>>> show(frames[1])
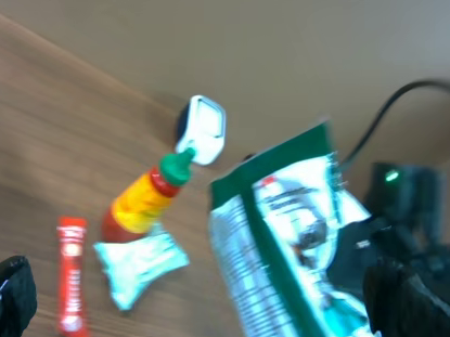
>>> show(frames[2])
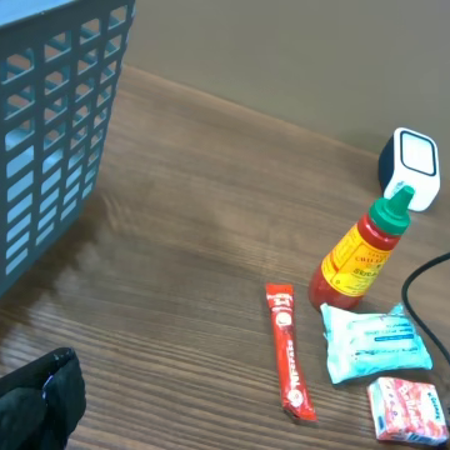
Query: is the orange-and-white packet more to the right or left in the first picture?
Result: left
